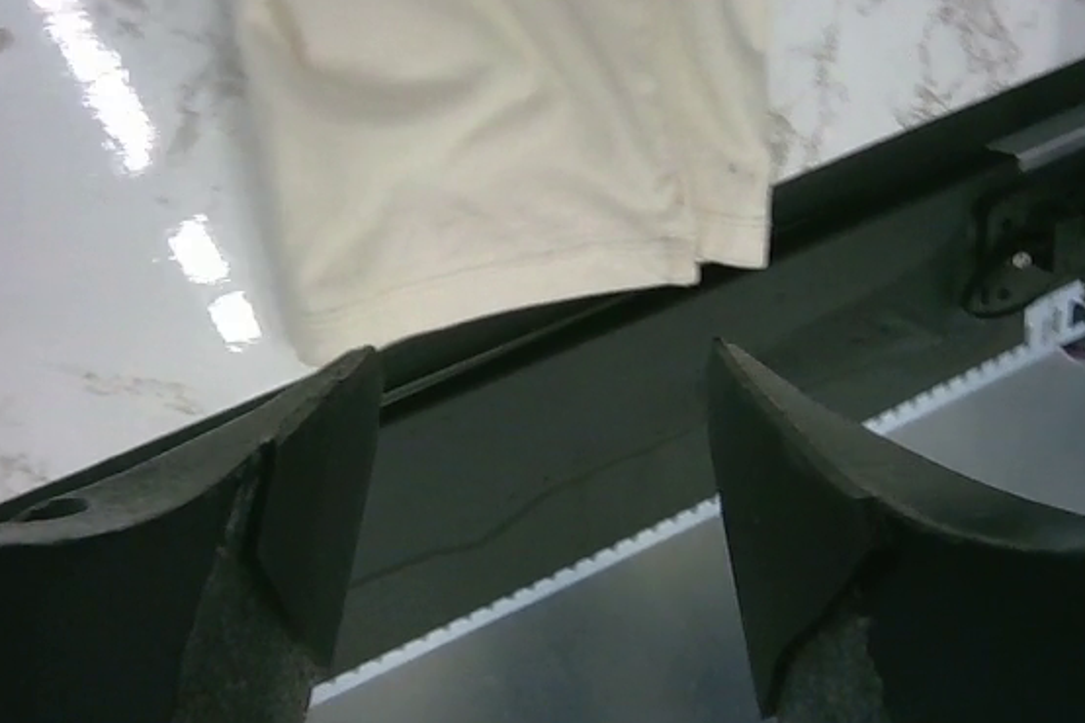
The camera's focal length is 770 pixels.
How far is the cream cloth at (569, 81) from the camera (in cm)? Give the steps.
True size ≈ 18.6 cm
Opposite edges: (249, 81), (763, 81)
Apparent size = 763 − 249 = 514 px
Depth = focal length × true size / apparent size = 770 × 18.6 / 514 = 27.9 cm
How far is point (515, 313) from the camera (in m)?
0.305
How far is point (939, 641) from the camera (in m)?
0.061
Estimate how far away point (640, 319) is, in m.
0.322
